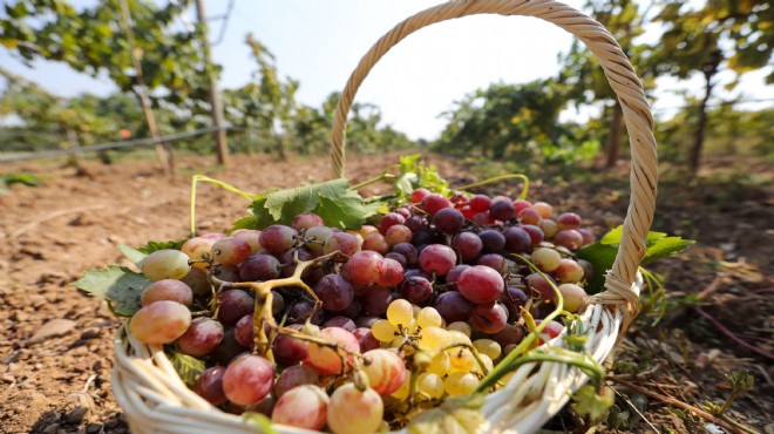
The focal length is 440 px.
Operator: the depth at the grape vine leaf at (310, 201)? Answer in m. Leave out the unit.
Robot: 0.246
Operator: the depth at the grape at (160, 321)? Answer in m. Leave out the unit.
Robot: 0.158
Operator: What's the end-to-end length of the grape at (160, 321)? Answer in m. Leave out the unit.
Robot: 0.023
